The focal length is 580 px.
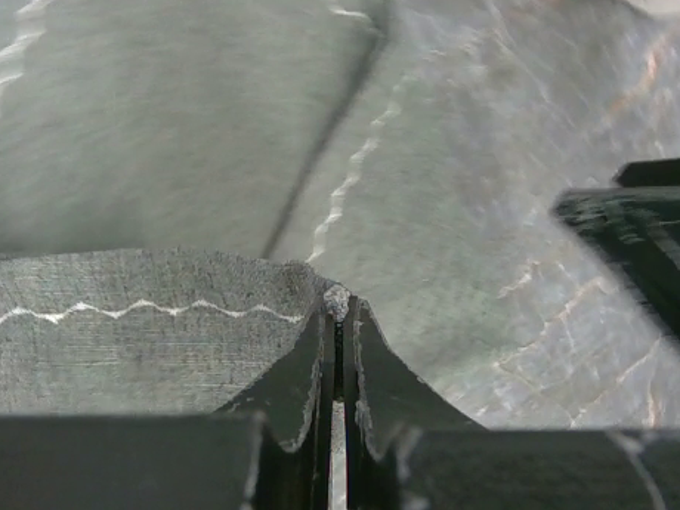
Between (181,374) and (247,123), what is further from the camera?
(247,123)

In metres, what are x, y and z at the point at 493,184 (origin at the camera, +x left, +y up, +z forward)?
(-0.099, 0.046, 0.374)

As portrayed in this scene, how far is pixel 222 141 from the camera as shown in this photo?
29.7 cm

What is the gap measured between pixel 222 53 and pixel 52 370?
0.174 meters

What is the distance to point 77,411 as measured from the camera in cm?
26.1

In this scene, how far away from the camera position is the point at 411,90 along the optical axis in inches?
13.80

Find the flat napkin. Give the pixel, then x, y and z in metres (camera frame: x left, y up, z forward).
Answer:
(163, 79), at (0.088, 0.087, 0.286)

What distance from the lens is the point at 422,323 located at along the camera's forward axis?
1.129ft

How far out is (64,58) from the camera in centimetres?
26.7

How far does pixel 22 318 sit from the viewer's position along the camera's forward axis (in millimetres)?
252

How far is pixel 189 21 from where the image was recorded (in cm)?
29.4

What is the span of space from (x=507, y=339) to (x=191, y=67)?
0.249 m

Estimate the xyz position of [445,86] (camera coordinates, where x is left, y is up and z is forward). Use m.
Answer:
(-0.067, 0.106, 0.362)

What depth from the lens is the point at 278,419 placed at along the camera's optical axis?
0.254ft

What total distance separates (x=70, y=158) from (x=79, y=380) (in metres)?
0.101

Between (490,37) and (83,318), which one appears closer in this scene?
(83,318)

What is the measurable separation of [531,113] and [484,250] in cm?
10.5

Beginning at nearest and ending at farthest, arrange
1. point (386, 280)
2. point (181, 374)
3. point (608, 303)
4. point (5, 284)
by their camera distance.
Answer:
point (5, 284), point (181, 374), point (386, 280), point (608, 303)
